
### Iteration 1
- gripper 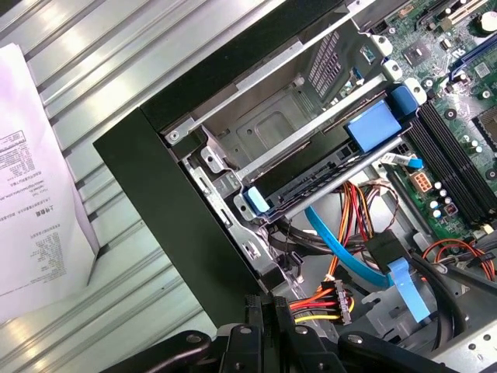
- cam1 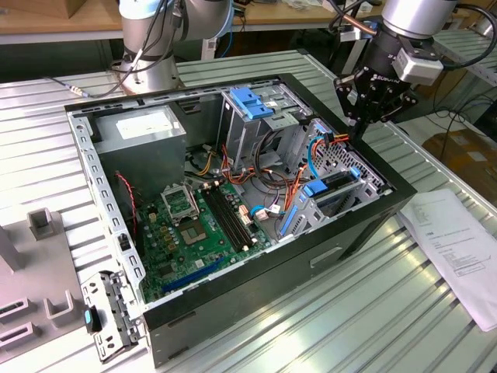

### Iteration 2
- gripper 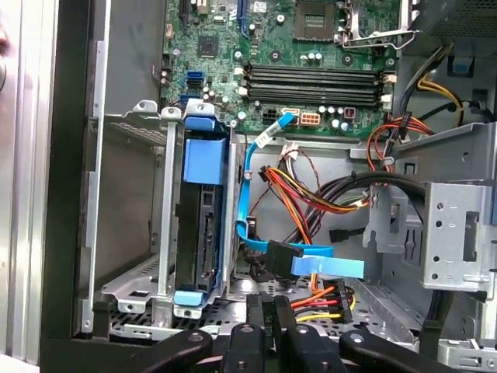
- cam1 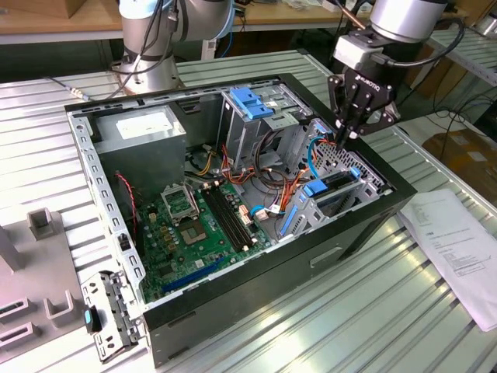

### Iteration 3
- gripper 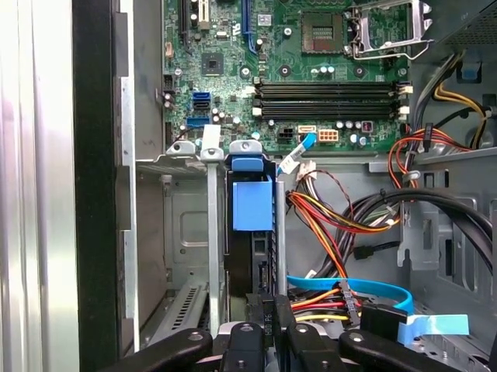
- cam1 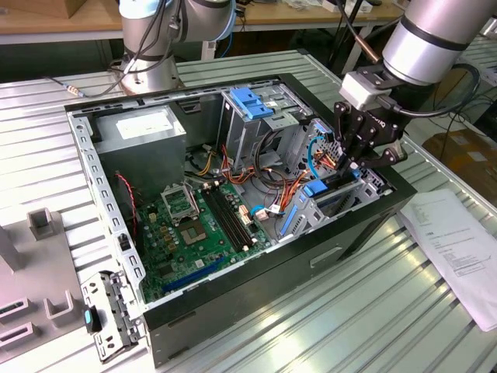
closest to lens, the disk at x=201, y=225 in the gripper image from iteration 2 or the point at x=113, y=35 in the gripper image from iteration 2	The disk at x=201, y=225 in the gripper image from iteration 2
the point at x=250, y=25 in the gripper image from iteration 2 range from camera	31.2 centimetres
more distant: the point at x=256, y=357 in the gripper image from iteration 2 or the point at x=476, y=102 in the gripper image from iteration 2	The point at x=476, y=102 in the gripper image from iteration 2
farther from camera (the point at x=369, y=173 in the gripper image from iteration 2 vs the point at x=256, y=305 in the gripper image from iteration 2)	The point at x=369, y=173 in the gripper image from iteration 2
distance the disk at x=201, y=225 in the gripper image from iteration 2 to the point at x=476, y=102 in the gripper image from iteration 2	31.5 centimetres
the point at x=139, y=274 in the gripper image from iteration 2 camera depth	23.7 centimetres
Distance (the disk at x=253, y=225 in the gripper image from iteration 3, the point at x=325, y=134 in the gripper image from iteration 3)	17.2 centimetres
